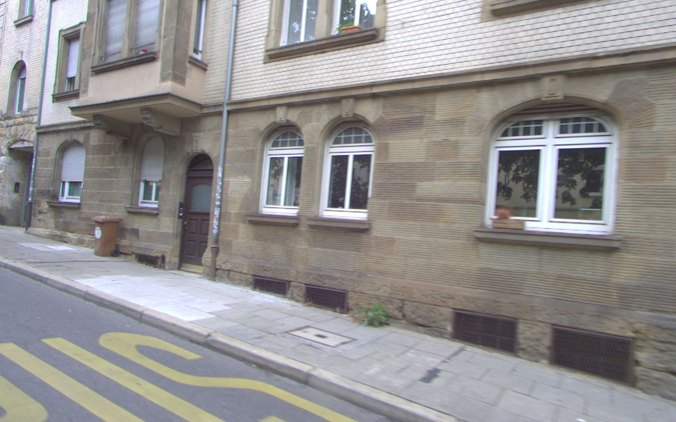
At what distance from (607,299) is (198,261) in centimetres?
779

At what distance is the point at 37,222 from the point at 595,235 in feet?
48.6

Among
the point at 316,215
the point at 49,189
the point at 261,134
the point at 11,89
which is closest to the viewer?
the point at 316,215

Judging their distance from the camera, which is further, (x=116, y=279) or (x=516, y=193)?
(x=516, y=193)

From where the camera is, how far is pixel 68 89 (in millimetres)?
13303

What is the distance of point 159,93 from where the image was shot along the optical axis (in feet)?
29.1

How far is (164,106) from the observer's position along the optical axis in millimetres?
8853

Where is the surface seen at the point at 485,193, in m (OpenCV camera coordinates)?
(2.13, -0.24, 5.85)

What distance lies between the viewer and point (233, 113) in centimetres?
872

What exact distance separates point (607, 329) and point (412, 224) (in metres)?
2.87

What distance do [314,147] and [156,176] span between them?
193 inches

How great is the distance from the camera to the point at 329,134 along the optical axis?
7552 millimetres

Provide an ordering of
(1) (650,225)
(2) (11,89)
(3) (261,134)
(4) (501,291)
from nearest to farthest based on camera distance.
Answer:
(1) (650,225) < (4) (501,291) < (3) (261,134) < (2) (11,89)

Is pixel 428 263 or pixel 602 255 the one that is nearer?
pixel 602 255

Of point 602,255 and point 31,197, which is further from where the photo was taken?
point 31,197

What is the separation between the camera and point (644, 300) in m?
4.61

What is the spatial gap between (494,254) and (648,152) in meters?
2.15

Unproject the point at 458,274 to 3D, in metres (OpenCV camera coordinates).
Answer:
(1.75, 0.89, 5.84)

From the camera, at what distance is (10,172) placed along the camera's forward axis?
596 inches

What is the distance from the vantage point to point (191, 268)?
369 inches

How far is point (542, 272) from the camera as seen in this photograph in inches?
206

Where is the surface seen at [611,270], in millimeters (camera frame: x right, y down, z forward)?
(3333, 701, 4825)

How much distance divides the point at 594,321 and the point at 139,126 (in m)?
10.4
